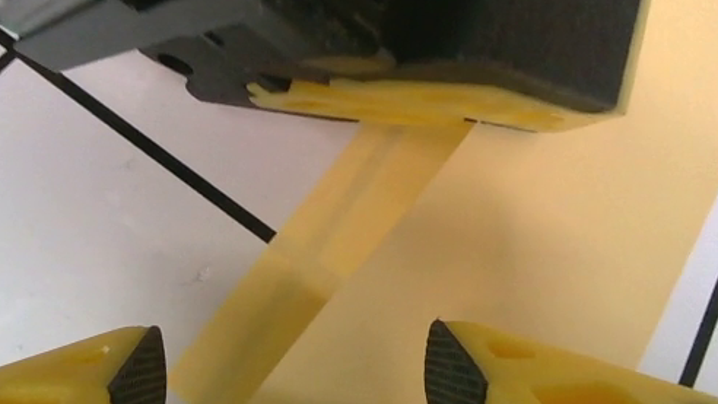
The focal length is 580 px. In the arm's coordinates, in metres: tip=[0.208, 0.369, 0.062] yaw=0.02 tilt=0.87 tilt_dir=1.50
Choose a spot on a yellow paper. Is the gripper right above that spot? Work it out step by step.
Yellow paper: at (637, 180)
Spot straight below the gripper: (274, 366)
Gap right in the image ~ 0.107 m
Gap up in the image ~ 0.050 m
Image right, in the arm's axes = (cos(yaw), sin(yaw)) = (cos(0.02), sin(0.02)) = (1.000, 0.020)
Image up, in the arm's axes = (-sin(yaw), cos(yaw)) = (-0.020, 1.000)
Move = gap right * image right + gap up * image up = 0.107 * (1.000, 0.020) + 0.050 * (-0.020, 1.000) = (0.106, 0.052) m
New position = tip + move = (0.208, 0.369) + (0.106, 0.052) = (0.314, 0.421) m
Distance to move = sqrt(0.106**2 + 0.052**2) = 0.118 m
Lined up (within 0.02 m)? 0.118 >= 0.02, so no
